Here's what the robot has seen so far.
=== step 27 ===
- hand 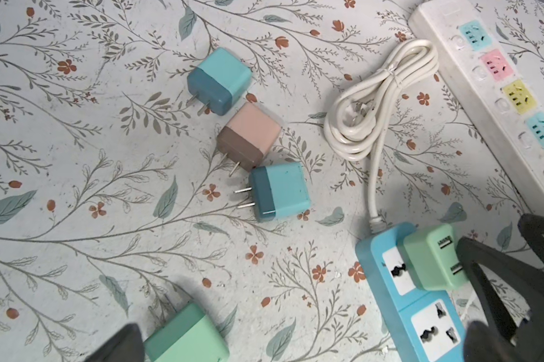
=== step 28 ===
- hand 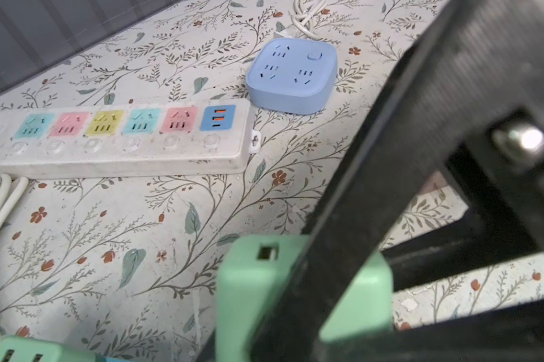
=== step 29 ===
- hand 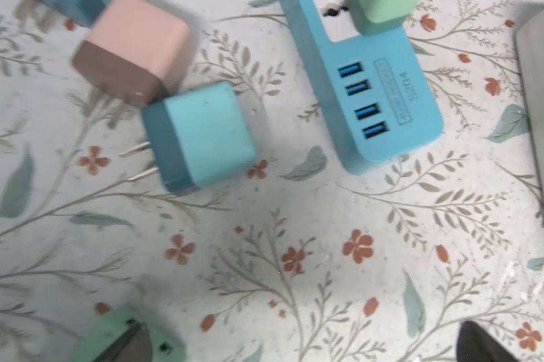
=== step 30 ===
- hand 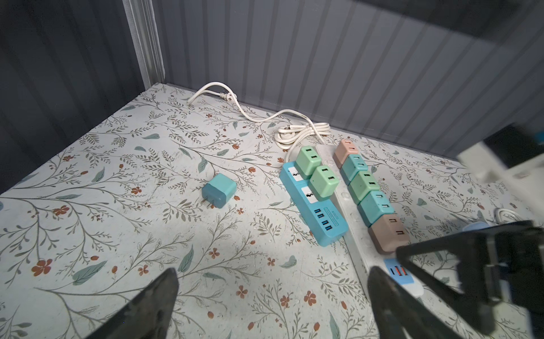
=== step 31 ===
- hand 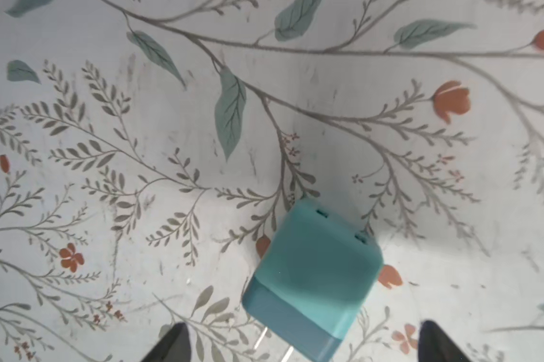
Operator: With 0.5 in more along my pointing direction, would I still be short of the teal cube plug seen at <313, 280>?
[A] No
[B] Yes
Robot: [B] Yes
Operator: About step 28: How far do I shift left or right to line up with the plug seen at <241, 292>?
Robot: 0.5 in to the left.
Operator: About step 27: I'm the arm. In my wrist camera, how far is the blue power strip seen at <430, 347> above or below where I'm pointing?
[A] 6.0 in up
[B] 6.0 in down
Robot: [B] 6.0 in down
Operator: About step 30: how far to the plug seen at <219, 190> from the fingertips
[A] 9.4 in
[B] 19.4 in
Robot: [A] 9.4 in
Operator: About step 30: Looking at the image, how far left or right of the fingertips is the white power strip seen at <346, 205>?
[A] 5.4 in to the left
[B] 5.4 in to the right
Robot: [B] 5.4 in to the right
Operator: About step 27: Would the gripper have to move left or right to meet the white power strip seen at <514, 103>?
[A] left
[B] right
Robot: [B] right
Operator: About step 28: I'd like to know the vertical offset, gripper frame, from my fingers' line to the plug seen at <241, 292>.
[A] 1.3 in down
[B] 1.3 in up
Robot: [B] 1.3 in up
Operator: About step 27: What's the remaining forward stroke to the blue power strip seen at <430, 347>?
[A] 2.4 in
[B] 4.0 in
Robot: [B] 4.0 in
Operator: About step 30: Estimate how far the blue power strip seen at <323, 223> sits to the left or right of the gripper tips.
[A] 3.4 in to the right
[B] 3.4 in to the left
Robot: [A] 3.4 in to the right
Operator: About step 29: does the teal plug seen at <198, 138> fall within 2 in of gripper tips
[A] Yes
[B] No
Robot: [B] No
